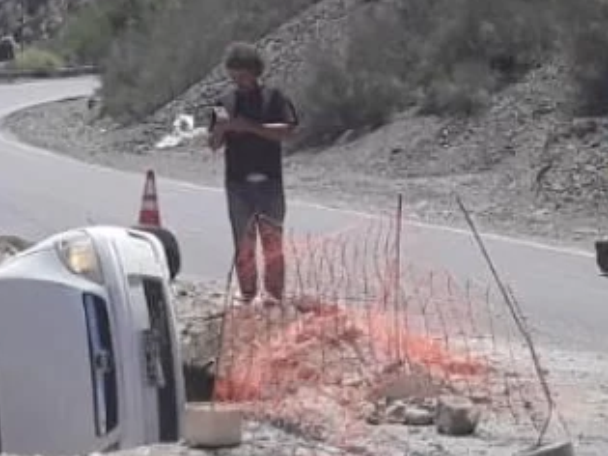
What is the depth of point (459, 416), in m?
9.38
